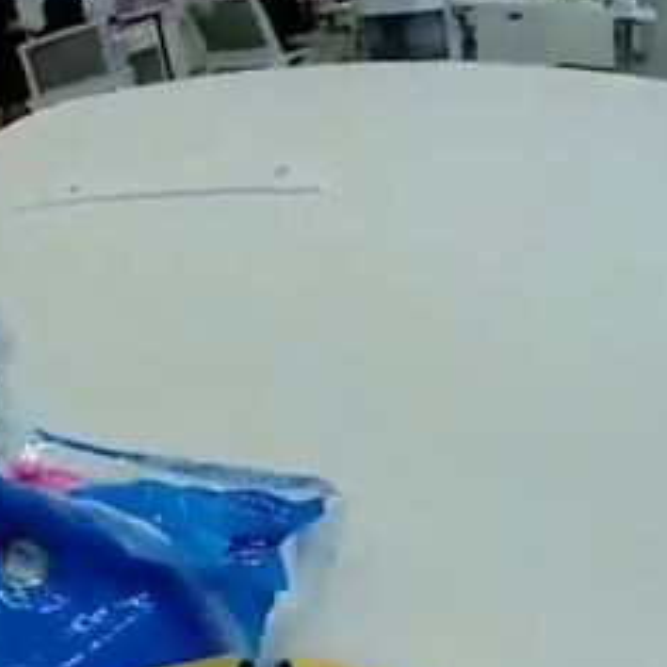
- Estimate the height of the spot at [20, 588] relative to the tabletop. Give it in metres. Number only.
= 0.017
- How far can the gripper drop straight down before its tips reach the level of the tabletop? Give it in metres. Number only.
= 0.024
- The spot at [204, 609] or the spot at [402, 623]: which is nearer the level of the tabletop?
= spot at [402, 623]
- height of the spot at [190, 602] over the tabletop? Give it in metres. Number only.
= 0.022
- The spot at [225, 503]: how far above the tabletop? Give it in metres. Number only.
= 0.018
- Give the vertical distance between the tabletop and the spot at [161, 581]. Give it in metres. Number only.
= 0.024
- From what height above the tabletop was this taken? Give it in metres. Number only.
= 0.148
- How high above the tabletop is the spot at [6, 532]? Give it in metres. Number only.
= 0.025
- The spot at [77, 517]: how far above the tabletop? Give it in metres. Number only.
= 0.033
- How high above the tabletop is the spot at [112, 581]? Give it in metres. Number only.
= 0.020
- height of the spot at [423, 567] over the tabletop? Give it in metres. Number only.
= 0.000
